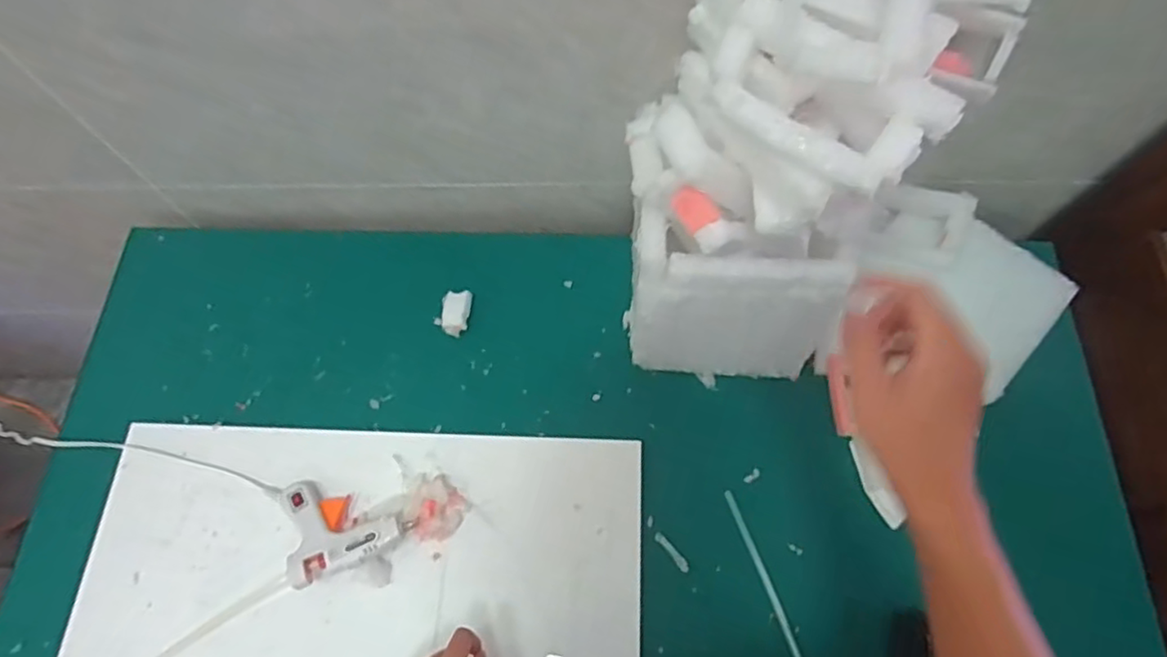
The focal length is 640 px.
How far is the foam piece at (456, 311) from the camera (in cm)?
81.0
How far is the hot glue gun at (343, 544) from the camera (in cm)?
69.8
